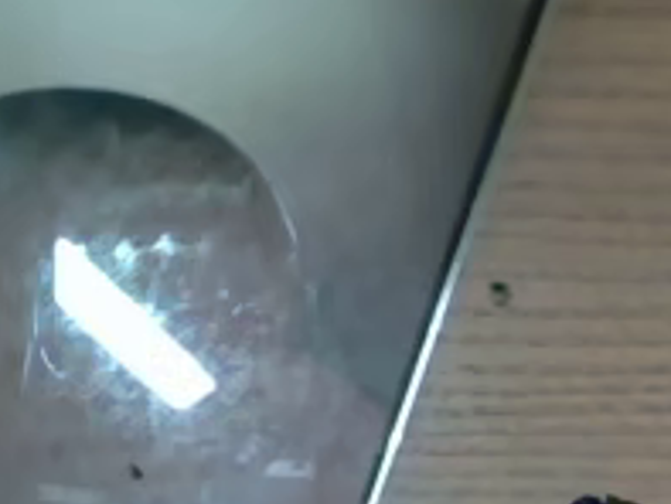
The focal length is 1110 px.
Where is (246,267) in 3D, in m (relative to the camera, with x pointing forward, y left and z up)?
(0.115, 0.009, -0.002)

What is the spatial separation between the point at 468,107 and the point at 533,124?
0.013 meters

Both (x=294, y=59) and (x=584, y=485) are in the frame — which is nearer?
(x=294, y=59)

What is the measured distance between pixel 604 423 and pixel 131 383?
64 millimetres

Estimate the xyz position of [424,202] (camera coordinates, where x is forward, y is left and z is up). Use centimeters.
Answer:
(11.8, -0.8, 0.5)

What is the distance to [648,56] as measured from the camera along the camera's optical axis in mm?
123

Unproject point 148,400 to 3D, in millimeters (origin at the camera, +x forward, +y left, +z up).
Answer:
(122, 21, -16)

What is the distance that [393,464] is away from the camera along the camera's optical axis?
14.5 centimetres

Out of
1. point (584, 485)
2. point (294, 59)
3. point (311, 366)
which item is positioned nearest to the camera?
point (294, 59)

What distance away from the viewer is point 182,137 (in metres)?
0.104

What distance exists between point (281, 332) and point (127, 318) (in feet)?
0.056

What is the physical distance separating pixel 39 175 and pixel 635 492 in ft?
0.319

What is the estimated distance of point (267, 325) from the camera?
12.1 centimetres

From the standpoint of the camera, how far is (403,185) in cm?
11.6

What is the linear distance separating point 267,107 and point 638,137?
0.146 feet

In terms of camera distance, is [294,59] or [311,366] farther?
[311,366]

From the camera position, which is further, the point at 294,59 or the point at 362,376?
the point at 362,376

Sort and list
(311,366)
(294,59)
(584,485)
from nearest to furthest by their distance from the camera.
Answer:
(294,59) < (311,366) < (584,485)

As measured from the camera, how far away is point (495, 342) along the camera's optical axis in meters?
0.140

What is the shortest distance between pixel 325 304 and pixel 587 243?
0.106 ft

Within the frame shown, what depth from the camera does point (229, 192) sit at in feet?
0.358

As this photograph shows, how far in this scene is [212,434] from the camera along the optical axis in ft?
0.419

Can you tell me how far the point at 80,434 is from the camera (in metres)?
0.122
